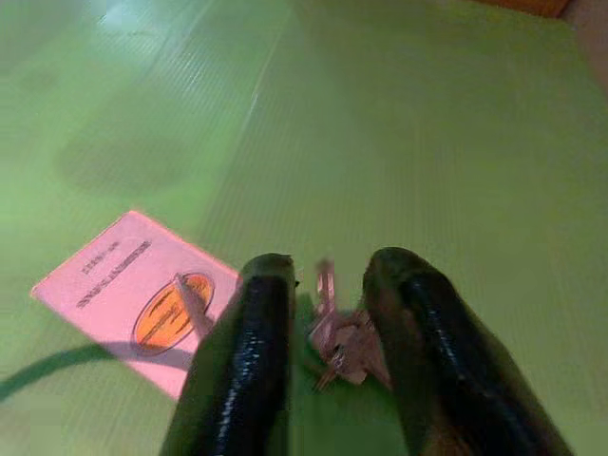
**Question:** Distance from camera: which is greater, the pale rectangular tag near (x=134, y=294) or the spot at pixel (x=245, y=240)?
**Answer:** The spot at pixel (x=245, y=240).

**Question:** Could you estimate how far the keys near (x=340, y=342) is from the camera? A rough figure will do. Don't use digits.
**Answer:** Fifteen centimetres.

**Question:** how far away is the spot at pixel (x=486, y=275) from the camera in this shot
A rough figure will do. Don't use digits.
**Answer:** Twenty centimetres.

